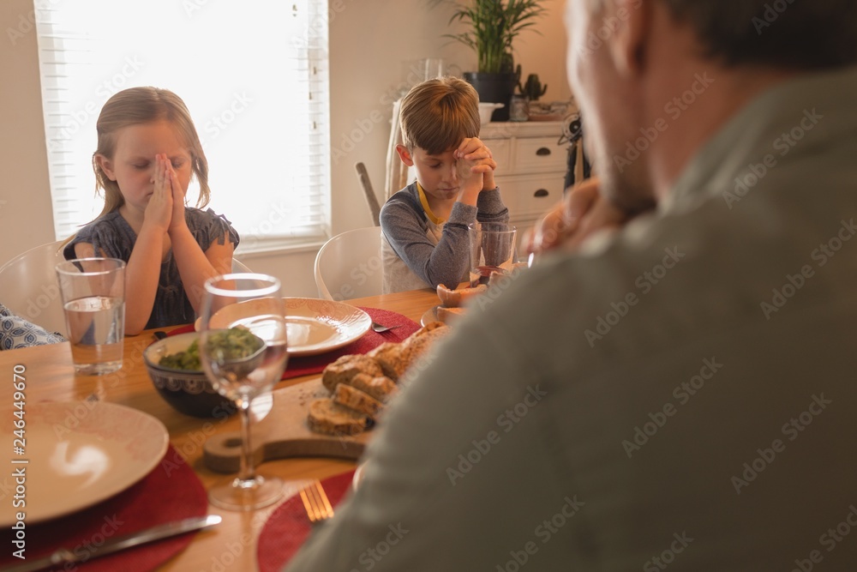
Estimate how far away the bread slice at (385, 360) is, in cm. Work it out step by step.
Endpoints: (369, 351), (396, 382)
Actual size ≈ 6.3 cm
Size in the image = √((396 - 369)² + (382 - 351)²) = 41 px
Focal length ≈ 710 px
Distance from the camera = focal length × actual size / size in the image = 710 × 6.3 / 41 = 109.1 cm
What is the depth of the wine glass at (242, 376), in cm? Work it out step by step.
Endpoints: (242, 273), (242, 511)
Actual size ≈ 28.1 cm
Size in the image = 511 - 273 = 238 px
Distance from the camera = focal length × actual size / size in the image = 710 × 28.1 / 238 = 83.8 cm
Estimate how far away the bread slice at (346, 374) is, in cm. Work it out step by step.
Endpoints: (322, 380), (376, 361)
Actual size ≈ 8.7 cm
Size in the image = √((376 - 322)² + (380 - 361)²) = 57 px
Distance from the camera = focal length × actual size / size in the image = 710 × 8.7 / 57 = 108.4 cm
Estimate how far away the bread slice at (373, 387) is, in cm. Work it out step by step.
Endpoints: (356, 374), (392, 394)
Actual size ≈ 5.8 cm
Size in the image = √((392 - 356)² + (394 - 374)²) = 41 px
Distance from the camera = focal length × actual size / size in the image = 710 × 5.8 / 41 = 100.4 cm
